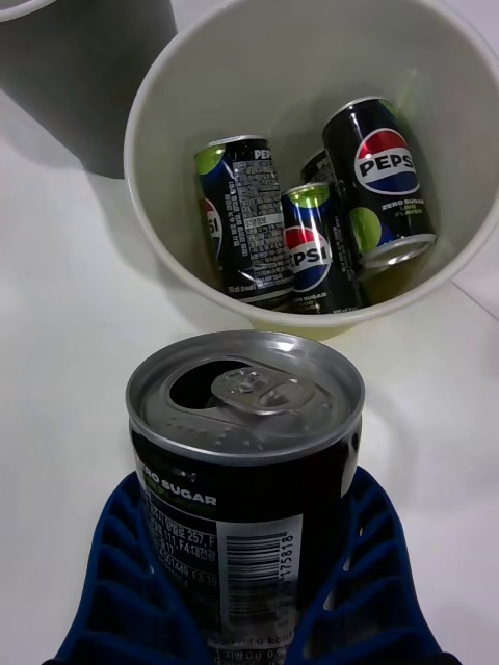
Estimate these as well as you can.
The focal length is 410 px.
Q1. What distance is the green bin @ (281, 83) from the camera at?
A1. 29.3cm.

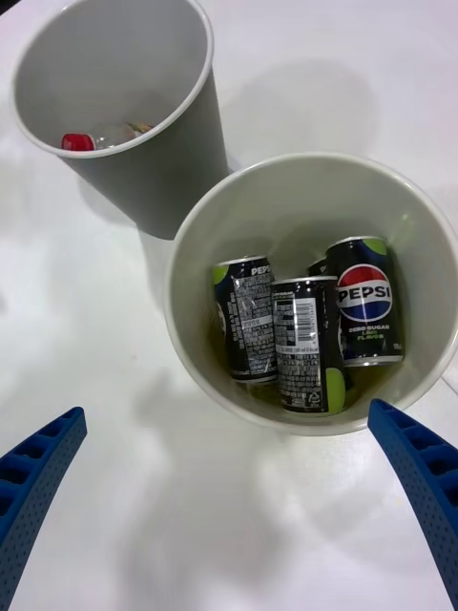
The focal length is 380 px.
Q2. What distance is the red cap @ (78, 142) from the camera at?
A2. 42.7cm.

